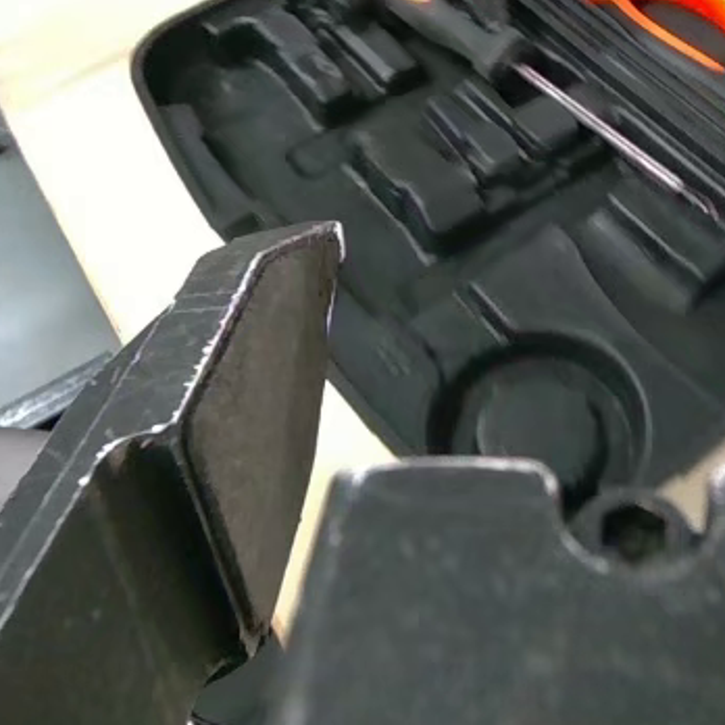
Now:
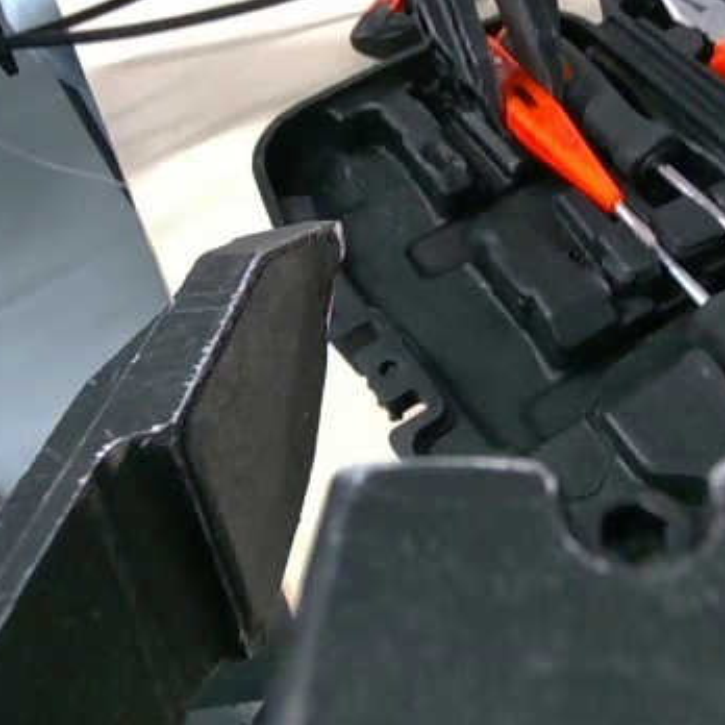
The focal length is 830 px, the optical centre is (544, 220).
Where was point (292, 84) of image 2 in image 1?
[161, 1]
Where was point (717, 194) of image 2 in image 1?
[573, 95]
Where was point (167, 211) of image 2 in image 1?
[44, 126]
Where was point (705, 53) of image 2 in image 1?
out of view
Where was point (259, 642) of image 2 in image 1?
on the gripper
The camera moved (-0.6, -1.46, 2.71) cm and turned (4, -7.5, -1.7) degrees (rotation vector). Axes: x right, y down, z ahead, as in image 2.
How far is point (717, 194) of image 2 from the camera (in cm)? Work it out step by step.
Same point in image 1: (573, 95)
Lens distortion: small
Corrected for the turn = (573, 95) rotated by (-4, 7.5, 1.7) degrees = (685, 155)
Parallax in y = 155 − 194 = -39 px
Pixels from centre = 155 − 220 = -65 px
Depth = (focal length × move down − pixels from centre × move ahead) ÷ parallax = (830 × (-1.46) − (-65) × 2.71) ÷ (-39) = (-1211.8 − (-176.15)) ÷ (-39) = -1035.65 ÷ (-39) = 26.6 cm
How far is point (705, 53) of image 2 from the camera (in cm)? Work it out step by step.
Same point in image 1: out of view, so can't triangulate
Depth ≈ 31.5 cm
